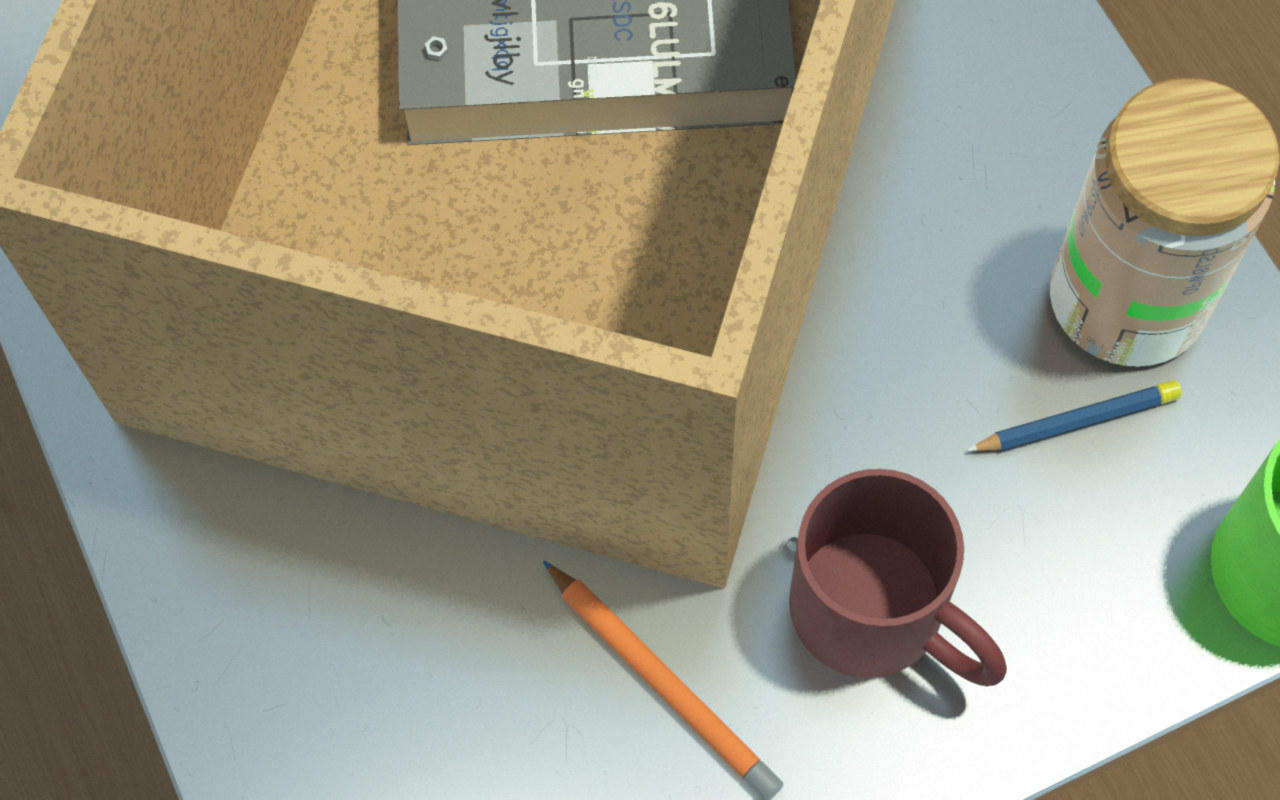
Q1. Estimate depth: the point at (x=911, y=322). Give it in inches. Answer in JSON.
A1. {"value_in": 39.4}

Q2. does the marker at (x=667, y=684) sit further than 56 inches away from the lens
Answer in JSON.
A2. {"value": false}

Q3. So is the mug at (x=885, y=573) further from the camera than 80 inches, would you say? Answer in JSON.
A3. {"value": false}

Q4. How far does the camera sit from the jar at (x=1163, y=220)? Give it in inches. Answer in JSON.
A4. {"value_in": 34.0}

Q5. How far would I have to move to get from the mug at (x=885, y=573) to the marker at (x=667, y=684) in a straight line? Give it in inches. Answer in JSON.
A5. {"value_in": 4.4}

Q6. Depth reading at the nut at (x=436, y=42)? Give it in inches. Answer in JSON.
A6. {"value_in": 40.1}

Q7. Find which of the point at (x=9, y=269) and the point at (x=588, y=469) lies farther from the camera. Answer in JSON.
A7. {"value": "point at (x=9, y=269)"}

